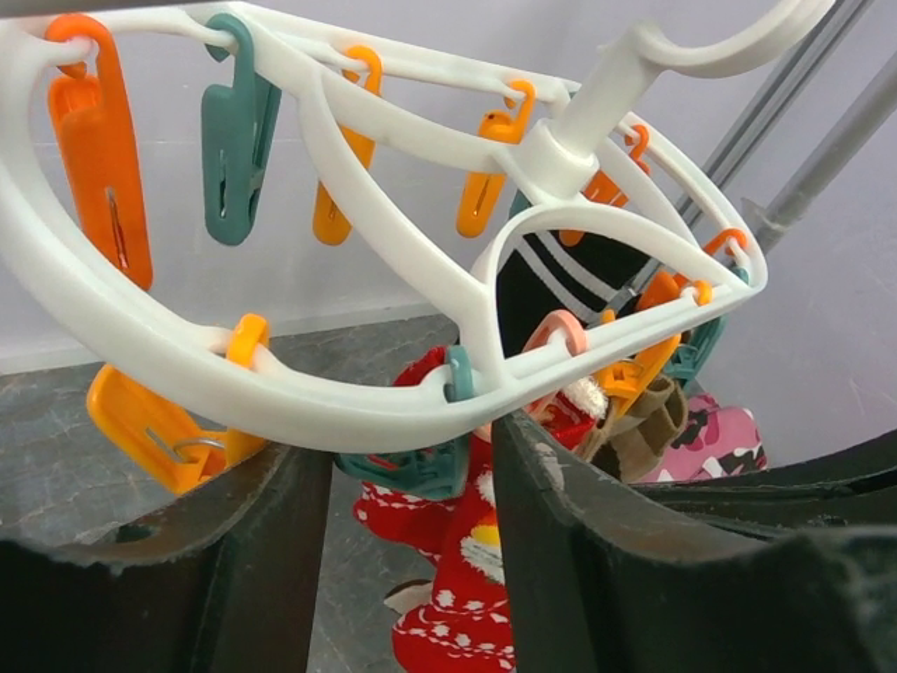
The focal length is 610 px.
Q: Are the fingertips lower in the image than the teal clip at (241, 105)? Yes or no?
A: Yes.
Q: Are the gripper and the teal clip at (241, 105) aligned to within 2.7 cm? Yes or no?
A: No.
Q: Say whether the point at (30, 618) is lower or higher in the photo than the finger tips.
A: Lower.
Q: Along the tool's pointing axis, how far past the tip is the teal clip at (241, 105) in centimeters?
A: 8.0
